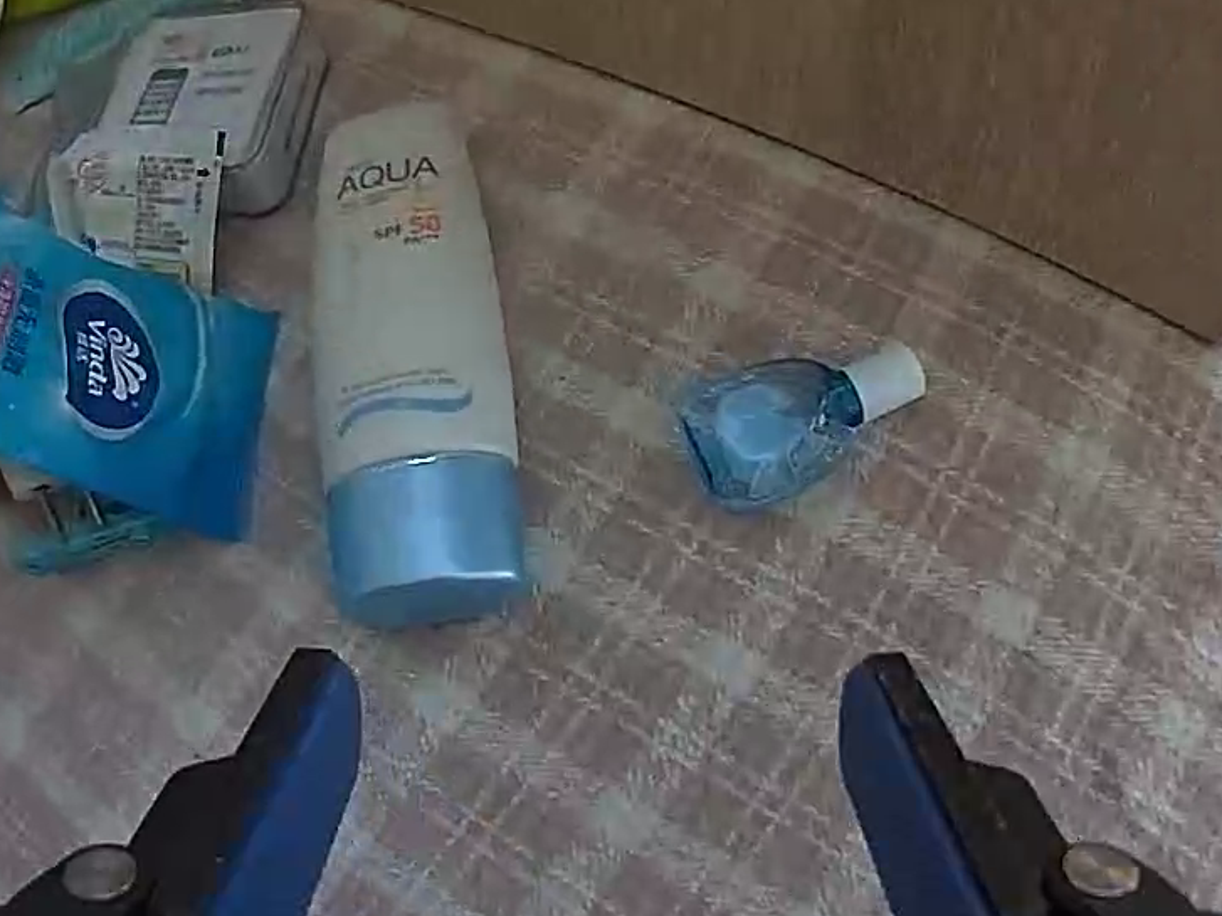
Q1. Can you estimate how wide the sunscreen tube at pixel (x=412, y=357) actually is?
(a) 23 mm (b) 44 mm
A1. b

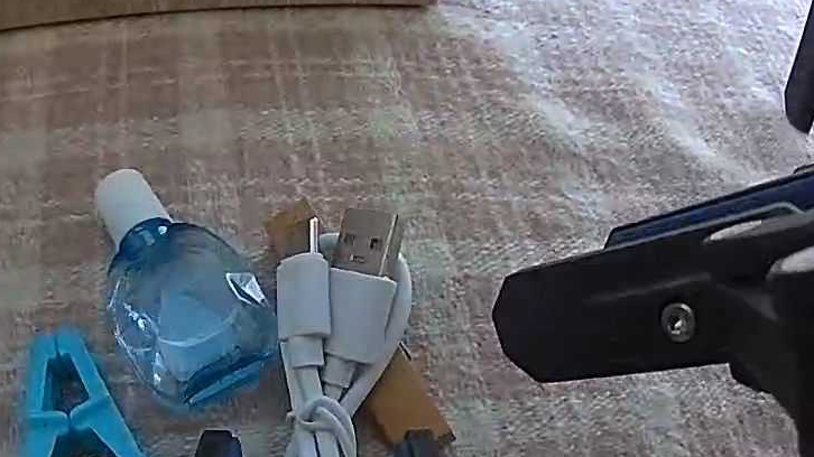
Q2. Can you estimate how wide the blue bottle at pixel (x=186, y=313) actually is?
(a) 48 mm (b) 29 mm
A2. b

